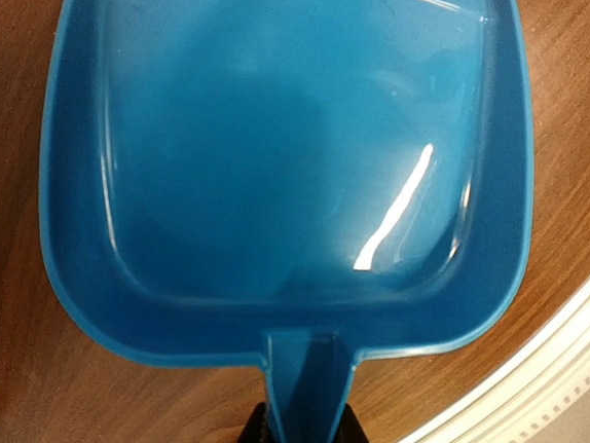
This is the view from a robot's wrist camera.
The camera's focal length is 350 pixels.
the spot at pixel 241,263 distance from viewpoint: 0.086 meters
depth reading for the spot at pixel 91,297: 0.066 meters
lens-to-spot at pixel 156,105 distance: 0.082 meters
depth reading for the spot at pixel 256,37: 0.082 meters
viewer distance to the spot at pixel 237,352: 0.066 meters
